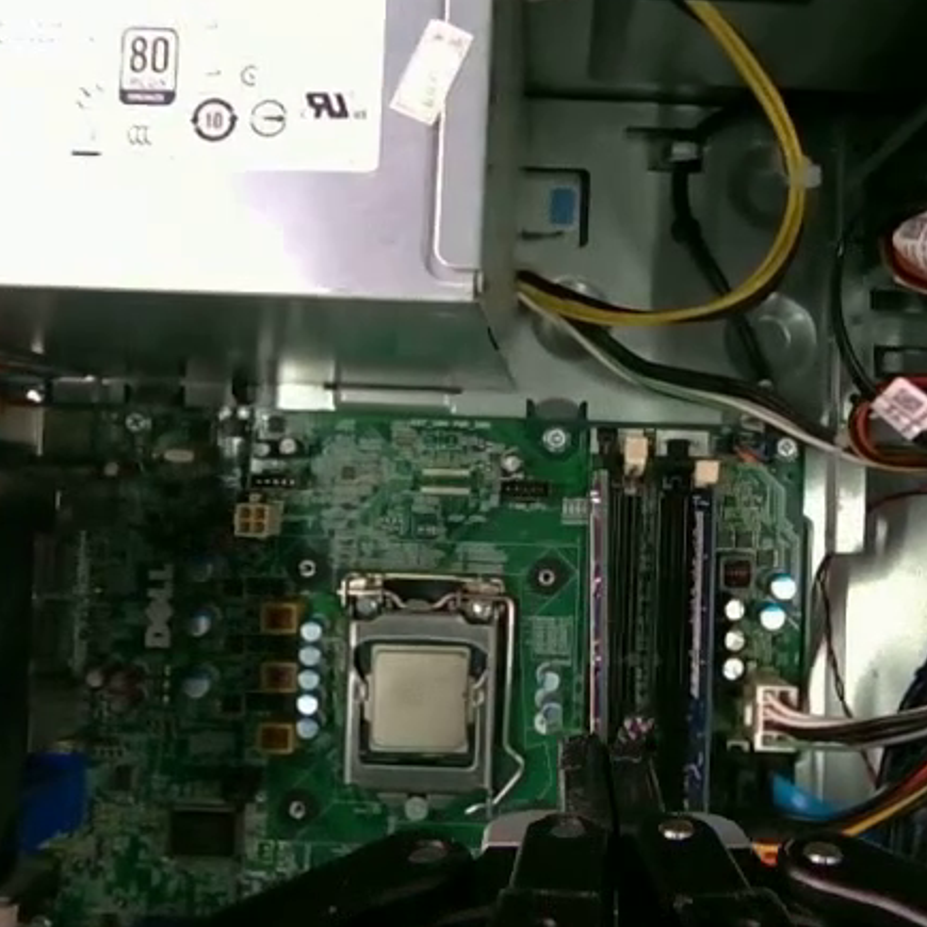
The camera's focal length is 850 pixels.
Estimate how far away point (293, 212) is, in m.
0.127
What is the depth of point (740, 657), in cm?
25.8
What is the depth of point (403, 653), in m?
0.260
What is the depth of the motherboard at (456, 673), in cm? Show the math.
Actual span ≈ 23.4 cm
Edge pixels: (54, 673), (802, 673)
Span in the image = 802 - 54 = 748 px
Distance = focal length × actual span / span in the image = 850 × 23.4 / 748 = 26.6 cm
